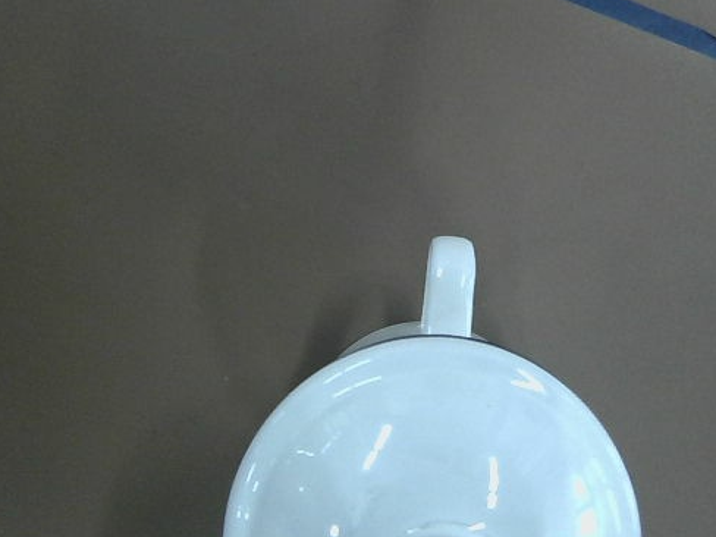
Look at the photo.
Report the depth value at the white lid seen at 432,471.
~178 mm
Is the spot at 147,451 less than 200 mm from the camera?
no
Tell me how far into the scene the spot at 106,62 sits, measured from the camera.
~296 mm
Say whether the spot at 586,330 sits closer to the lens than the spot at 432,327 does.
no
The spot at 300,31 is how far from the camera?
~289 mm
